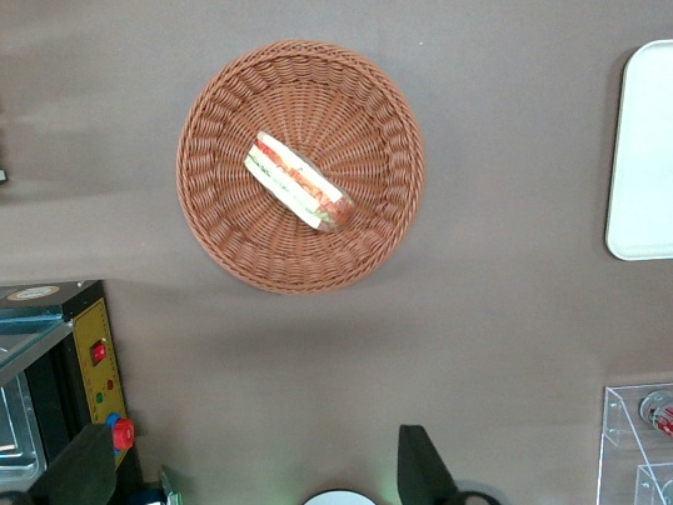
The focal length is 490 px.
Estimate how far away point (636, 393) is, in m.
0.69
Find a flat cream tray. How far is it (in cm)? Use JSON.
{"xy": [652, 149], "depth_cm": 60.1}
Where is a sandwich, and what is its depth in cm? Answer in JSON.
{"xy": [298, 180], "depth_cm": 53.1}
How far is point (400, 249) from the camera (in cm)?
64.7
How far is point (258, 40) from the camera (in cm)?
58.5
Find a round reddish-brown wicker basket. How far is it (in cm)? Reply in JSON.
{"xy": [219, 223], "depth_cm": 61.9}
